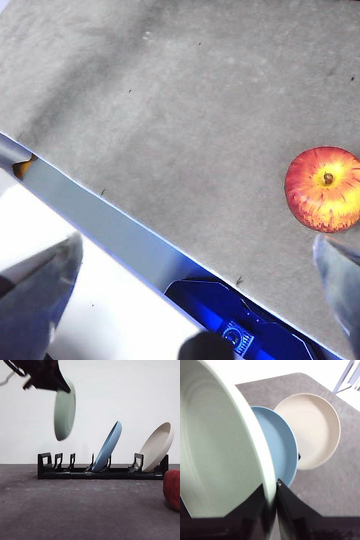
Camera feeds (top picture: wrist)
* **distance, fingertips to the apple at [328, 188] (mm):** 175
